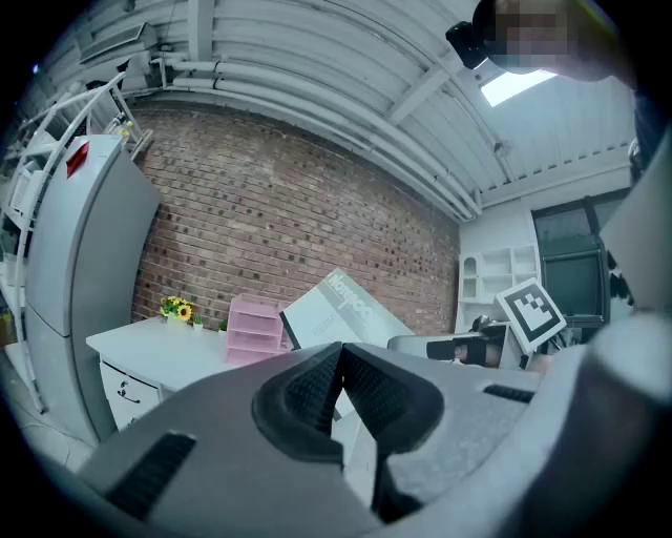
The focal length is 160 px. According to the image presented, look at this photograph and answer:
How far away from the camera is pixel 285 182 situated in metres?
1.09

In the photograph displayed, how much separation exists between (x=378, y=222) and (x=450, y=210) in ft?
5.07

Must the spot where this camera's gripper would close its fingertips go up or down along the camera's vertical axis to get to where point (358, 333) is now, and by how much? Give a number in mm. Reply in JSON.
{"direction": "down", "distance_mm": 37}

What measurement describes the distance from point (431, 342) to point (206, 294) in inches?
44.68

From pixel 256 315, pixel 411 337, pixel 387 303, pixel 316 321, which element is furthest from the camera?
pixel 387 303

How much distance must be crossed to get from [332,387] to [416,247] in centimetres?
179.9

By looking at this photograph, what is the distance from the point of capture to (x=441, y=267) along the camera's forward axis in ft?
6.04

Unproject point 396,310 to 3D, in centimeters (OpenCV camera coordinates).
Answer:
(55.7, 42.1, 143.0)

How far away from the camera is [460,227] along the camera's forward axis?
2.18 meters

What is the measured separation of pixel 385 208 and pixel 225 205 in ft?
4.53

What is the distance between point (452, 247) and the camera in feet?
6.63

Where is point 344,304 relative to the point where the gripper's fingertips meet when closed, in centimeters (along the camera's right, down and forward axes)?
(0.3, 0.4, 12.6)

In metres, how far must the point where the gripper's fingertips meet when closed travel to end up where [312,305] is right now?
0.14

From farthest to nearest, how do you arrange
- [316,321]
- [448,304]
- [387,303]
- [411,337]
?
[448,304]
[387,303]
[316,321]
[411,337]

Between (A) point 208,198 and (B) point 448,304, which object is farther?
(B) point 448,304

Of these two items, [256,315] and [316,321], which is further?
[256,315]

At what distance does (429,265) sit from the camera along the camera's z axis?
5.653 ft

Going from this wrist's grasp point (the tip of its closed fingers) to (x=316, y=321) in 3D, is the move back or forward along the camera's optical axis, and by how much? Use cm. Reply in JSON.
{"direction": "forward", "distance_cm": 11.7}

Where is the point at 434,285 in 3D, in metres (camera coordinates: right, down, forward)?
(1.159, 0.229, 1.733)

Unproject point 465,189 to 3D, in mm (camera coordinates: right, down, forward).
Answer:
(1925, -1157, 1870)

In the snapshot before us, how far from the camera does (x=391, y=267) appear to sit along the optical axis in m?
1.45

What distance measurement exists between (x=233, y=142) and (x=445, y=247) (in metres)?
2.62

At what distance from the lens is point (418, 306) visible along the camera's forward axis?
157.4 cm

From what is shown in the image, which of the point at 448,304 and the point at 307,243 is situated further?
the point at 448,304

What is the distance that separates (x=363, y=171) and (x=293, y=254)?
1087 millimetres

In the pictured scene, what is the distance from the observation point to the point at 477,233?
1.89 meters

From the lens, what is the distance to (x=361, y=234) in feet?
4.38
